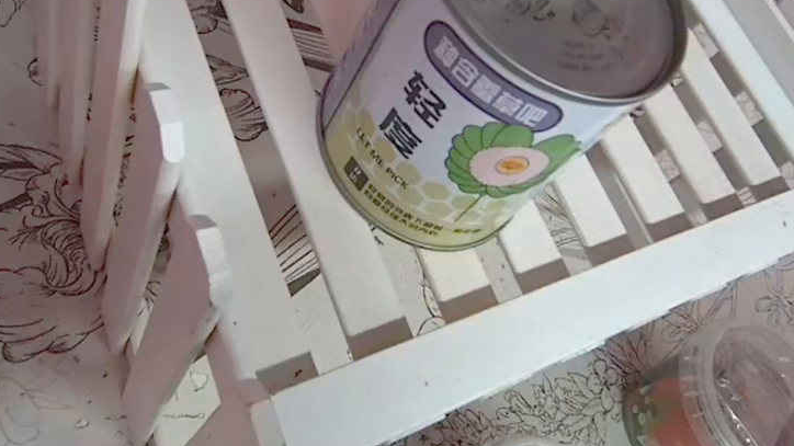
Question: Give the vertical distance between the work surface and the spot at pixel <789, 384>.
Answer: 6 centimetres

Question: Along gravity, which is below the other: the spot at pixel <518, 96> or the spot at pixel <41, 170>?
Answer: the spot at pixel <41, 170>

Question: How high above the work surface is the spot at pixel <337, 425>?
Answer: 14 centimetres

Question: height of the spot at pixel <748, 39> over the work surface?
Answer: 13 centimetres

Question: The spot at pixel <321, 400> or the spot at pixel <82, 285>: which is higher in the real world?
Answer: the spot at pixel <321, 400>

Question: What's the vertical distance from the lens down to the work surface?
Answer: 32 centimetres

